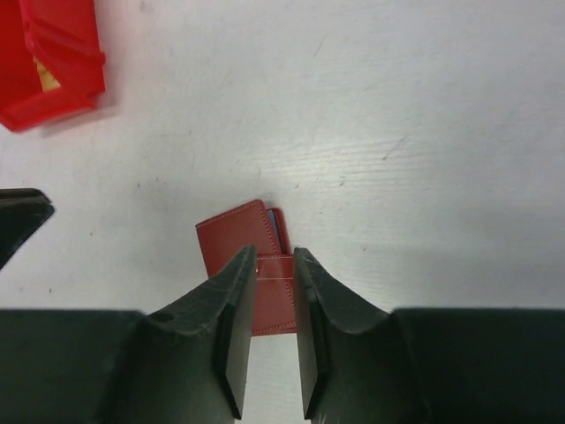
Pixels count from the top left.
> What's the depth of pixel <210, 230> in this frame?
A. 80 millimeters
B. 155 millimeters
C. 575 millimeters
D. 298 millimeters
D
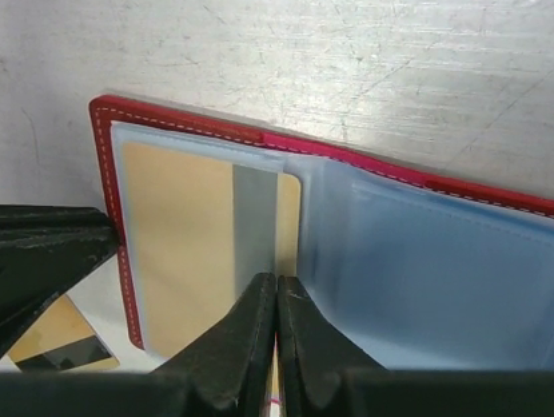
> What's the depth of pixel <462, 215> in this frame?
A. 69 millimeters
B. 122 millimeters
B
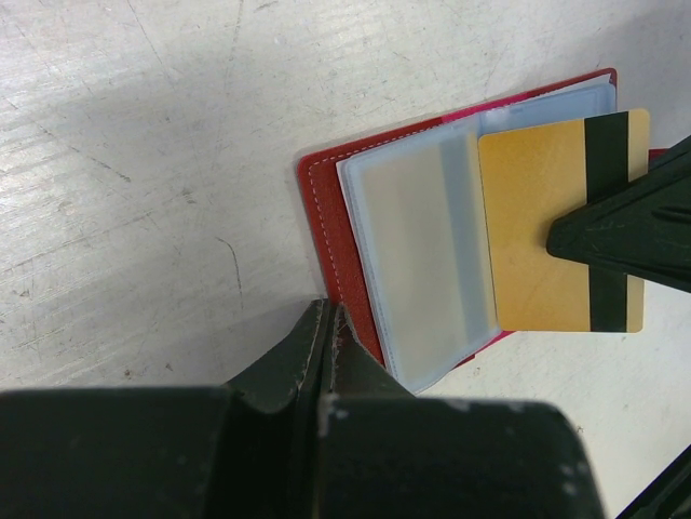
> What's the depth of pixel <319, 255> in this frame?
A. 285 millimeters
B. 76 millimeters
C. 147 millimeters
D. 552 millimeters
C
